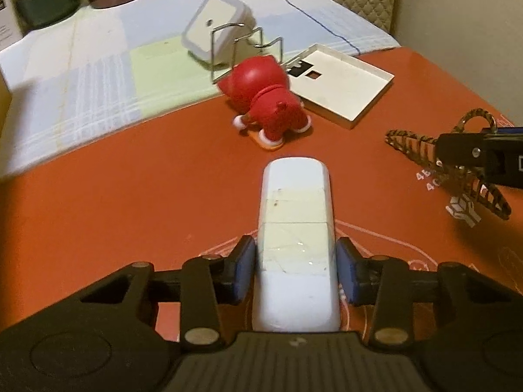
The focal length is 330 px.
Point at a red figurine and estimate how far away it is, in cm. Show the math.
Position in the image: (256, 86)
Opposite edges: (240, 62), (283, 142)
Apparent span = √((283 - 240)² + (142 - 62)²) = 91 px
Real span ≈ 6.6 cm
Depth = focal length × real span / apparent span = 330 × 6.6 / 91 = 23.9 cm
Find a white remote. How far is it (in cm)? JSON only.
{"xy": [297, 270], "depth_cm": 14.0}
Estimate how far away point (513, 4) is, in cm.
56.4
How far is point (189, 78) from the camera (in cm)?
27.7
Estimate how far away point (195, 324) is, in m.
0.065
